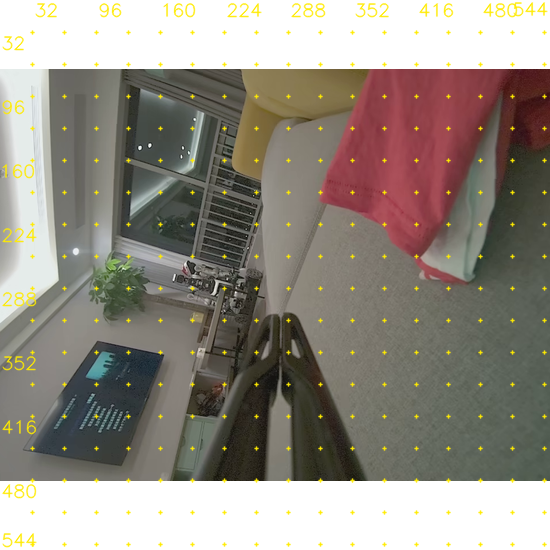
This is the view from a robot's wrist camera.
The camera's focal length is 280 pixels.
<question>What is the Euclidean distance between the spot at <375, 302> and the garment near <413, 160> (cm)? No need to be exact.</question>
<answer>11 centimeters.</answer>
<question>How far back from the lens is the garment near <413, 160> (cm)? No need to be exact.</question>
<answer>16 centimeters.</answer>
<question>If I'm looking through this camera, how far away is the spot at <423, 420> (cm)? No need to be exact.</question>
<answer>16 centimeters.</answer>
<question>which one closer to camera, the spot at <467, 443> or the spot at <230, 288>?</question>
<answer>The spot at <467, 443>.</answer>
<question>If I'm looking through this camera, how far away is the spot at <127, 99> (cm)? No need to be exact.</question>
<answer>358 centimeters.</answer>
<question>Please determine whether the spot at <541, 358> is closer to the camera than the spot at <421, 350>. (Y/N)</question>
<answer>Y.</answer>
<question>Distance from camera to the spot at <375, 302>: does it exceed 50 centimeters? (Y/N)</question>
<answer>N.</answer>
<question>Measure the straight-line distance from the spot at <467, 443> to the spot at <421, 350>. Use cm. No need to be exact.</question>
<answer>6 centimeters.</answer>
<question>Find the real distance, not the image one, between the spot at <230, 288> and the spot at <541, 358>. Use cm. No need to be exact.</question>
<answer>326 centimeters.</answer>
